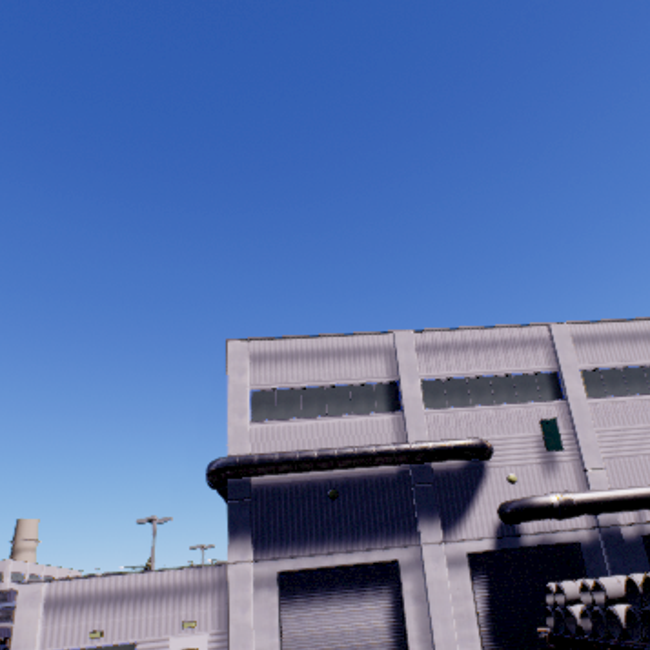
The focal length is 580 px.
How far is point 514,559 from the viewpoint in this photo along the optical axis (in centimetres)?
2417

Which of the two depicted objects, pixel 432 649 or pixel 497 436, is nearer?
pixel 432 649

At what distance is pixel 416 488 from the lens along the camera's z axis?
82.0 ft

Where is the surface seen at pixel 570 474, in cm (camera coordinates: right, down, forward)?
(1133, 703, 2556)

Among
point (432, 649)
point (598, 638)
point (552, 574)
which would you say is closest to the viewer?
point (598, 638)

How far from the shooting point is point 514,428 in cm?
2650

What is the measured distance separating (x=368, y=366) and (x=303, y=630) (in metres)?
11.7

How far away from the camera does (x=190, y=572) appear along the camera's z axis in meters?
23.6

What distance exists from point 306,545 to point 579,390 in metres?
14.7

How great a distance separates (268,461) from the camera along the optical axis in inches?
965

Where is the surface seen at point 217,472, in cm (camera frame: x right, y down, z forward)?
(-440, 640, 2459)

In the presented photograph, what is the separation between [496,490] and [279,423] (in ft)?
33.5

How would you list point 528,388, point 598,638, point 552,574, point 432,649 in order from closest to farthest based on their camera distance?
point 598,638 → point 432,649 → point 552,574 → point 528,388

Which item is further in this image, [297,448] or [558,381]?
[558,381]

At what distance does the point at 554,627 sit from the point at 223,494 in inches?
612

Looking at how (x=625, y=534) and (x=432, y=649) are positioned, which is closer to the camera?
(x=432, y=649)

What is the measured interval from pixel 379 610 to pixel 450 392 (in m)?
10.2

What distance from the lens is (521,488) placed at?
994 inches

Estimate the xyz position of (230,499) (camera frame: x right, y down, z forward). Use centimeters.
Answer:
(-390, 762, 2473)

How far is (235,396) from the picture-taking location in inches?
1055

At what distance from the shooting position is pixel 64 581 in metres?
23.4

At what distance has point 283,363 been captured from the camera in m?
27.8

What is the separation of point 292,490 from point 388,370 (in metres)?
7.19
